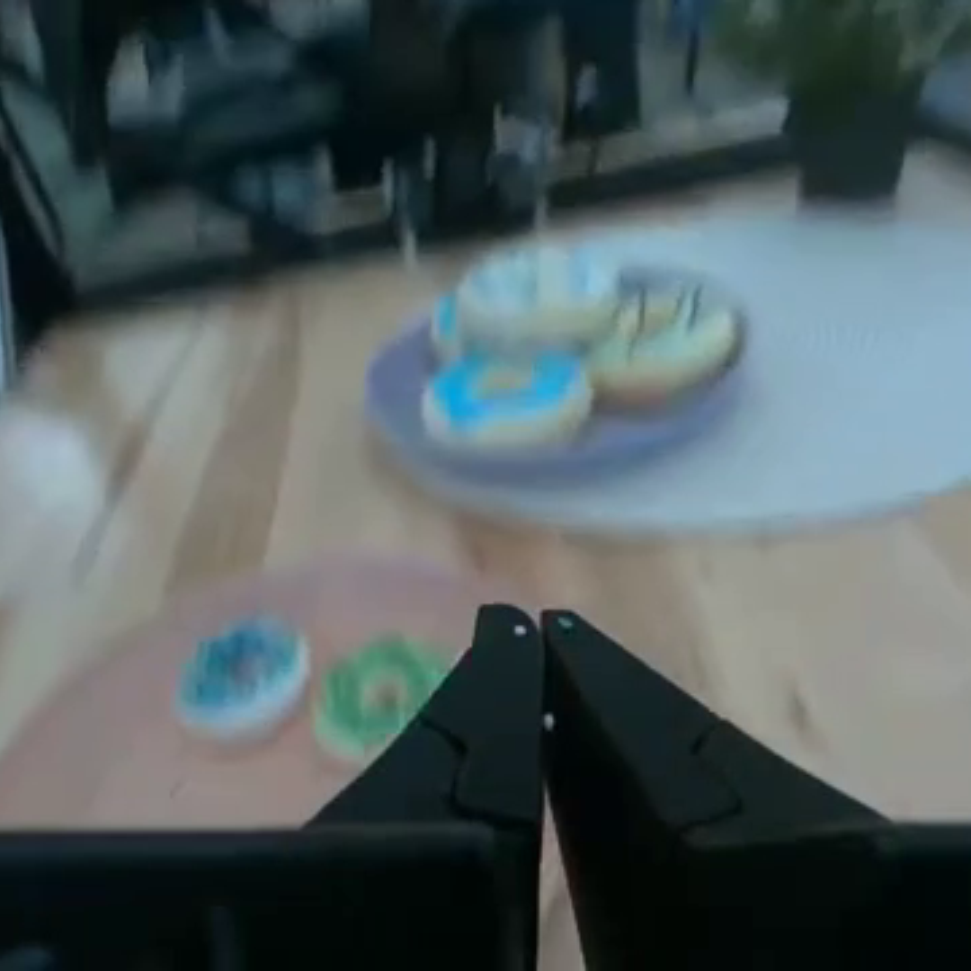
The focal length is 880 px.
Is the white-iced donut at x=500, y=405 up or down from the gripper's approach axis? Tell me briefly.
It's down in the gripper's frame.
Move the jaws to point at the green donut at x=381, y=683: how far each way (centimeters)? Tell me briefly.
It needs 3.4 centimeters left and 10.4 centimeters down.
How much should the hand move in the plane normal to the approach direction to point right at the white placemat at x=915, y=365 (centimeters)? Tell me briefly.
Shift 21.2 centimeters right and 3.5 centimeters down.
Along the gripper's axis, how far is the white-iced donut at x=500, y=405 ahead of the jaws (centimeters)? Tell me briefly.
About 29.0 centimeters.
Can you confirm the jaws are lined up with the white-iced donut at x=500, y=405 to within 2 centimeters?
no
